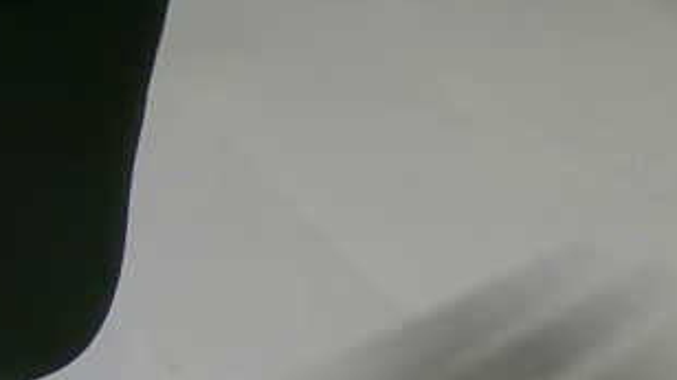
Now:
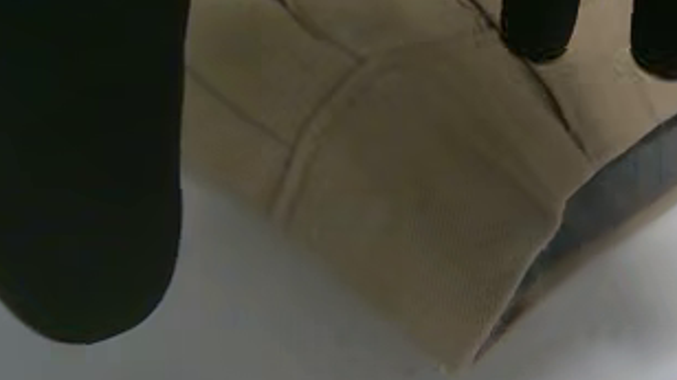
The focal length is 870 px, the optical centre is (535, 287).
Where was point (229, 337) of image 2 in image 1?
out of view
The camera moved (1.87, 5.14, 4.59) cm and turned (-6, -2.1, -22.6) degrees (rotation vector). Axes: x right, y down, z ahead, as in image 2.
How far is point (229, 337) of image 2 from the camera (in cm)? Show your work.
In image 1: out of view, so can't triangulate
Depth ≈ 13.2 cm
